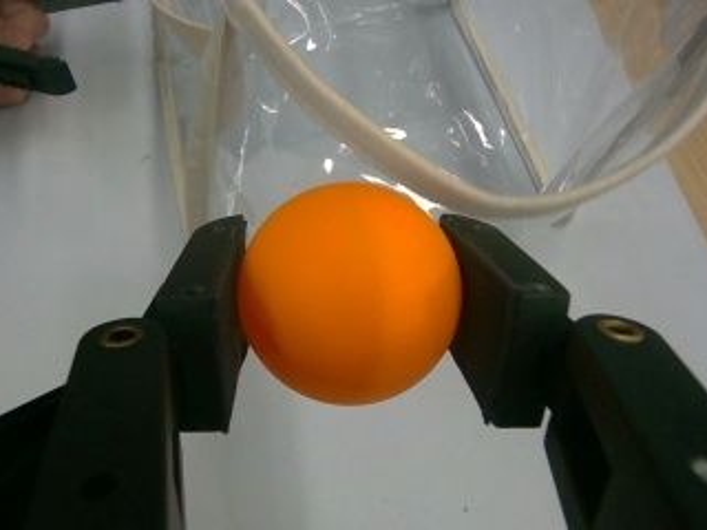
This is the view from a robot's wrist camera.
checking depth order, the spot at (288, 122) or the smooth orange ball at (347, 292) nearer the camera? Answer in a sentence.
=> The smooth orange ball at (347, 292) sits closer.
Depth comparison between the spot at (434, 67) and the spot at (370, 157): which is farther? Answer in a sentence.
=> It would be the spot at (434, 67).
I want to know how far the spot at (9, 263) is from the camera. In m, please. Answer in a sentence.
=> Its depth is about 0.30 m.
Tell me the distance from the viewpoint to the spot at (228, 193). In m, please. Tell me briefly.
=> Approximately 0.33 m.
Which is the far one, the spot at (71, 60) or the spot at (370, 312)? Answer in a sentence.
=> The spot at (71, 60) is the more distant one.
